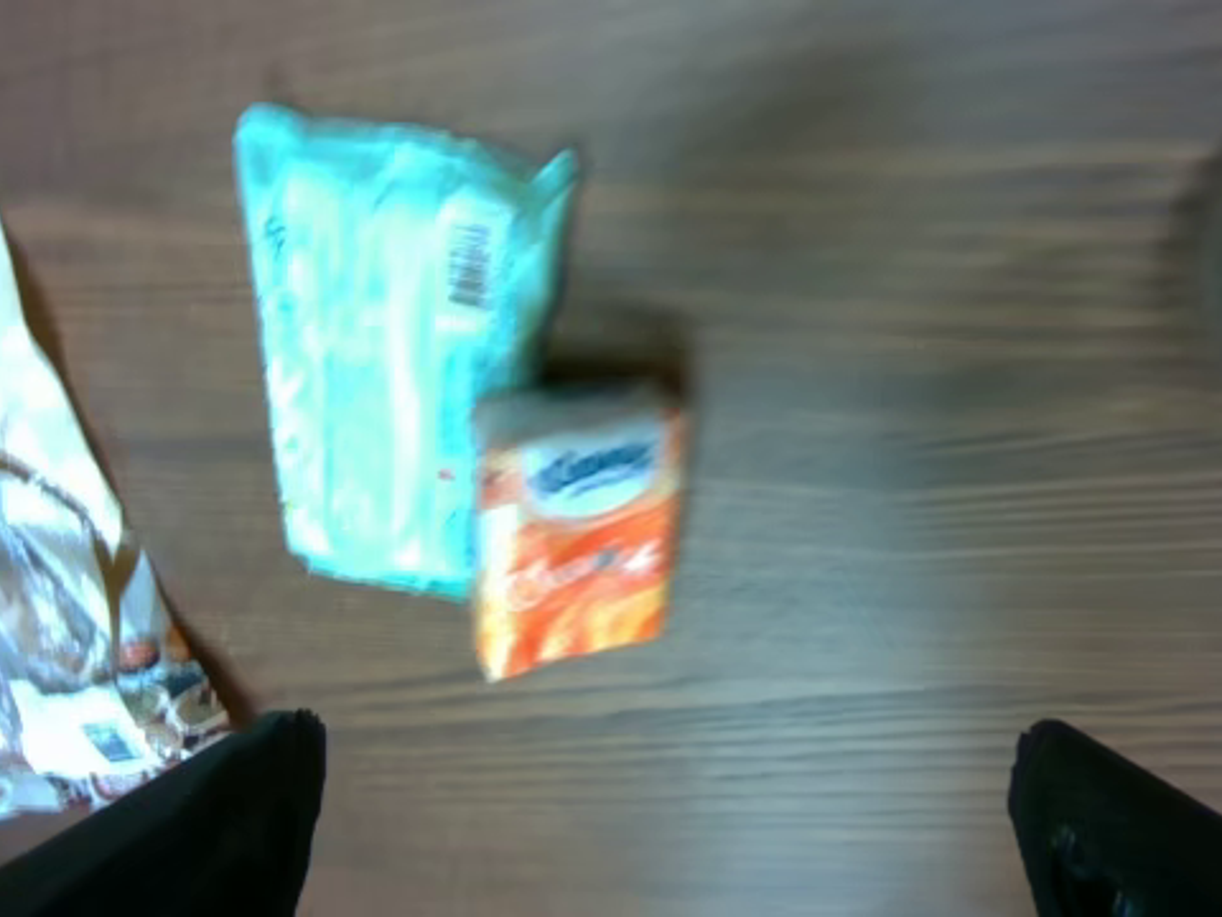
Can the hand, opened 50 millimeters, get around the teal plastic packet @ [406, 225]? No.
What's the z-distance of the barcode @ [472, 233] from the camera? Tell me briefly. 193 millimeters from the camera.
